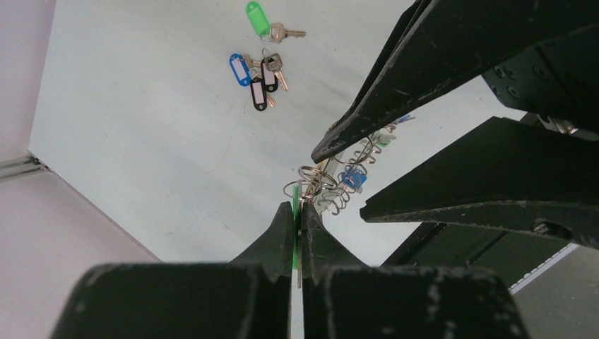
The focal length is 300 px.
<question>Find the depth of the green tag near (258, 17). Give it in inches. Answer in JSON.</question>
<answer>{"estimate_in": 16.5}</answer>
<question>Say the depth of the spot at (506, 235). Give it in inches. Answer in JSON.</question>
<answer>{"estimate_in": 15.4}</answer>
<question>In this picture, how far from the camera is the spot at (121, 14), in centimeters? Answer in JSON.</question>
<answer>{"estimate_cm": 49.0}</answer>
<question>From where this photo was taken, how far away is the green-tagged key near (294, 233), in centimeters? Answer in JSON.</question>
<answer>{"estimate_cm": 10.5}</answer>
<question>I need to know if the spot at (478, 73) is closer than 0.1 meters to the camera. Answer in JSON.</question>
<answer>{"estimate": true}</answer>
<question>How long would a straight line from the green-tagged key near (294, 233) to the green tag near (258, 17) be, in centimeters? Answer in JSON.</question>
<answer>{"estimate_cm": 39.6}</answer>
